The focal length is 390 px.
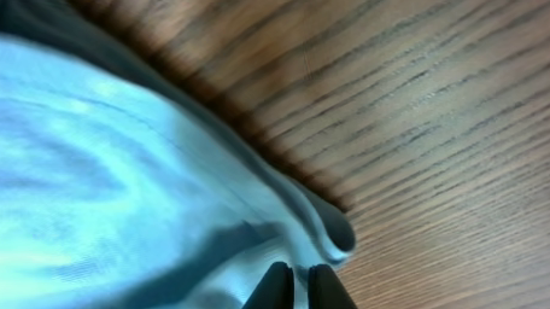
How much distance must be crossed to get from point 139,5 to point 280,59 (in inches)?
1.42

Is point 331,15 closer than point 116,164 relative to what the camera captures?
Yes

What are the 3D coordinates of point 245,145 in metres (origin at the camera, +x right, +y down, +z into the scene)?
(-0.009, -0.003, 0.120)

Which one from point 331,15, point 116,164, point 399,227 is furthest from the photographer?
point 399,227

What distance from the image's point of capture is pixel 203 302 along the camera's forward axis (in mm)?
165

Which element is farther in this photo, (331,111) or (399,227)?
(399,227)

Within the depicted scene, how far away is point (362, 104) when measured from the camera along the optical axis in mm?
108

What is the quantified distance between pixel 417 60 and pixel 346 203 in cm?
5.7

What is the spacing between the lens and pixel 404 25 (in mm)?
92

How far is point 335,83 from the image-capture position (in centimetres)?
10.4

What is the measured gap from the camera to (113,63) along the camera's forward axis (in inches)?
3.94

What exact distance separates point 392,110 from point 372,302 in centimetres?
10.8

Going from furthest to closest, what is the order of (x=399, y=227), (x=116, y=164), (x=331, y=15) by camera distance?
(x=399, y=227), (x=116, y=164), (x=331, y=15)

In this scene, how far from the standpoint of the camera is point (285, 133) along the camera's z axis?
0.12 m

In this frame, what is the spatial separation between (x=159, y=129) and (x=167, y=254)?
61 mm

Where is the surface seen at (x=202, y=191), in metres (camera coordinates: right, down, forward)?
(-0.023, 0.012, 0.127)

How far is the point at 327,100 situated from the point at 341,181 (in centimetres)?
3.3

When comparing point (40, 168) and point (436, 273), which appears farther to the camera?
point (436, 273)

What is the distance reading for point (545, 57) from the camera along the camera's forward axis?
0.09 m

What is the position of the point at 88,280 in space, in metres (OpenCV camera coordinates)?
(-0.075, 0.051, 0.163)

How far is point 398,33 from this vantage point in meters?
0.09

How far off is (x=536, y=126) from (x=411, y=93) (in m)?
0.04

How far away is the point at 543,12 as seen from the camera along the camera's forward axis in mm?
86
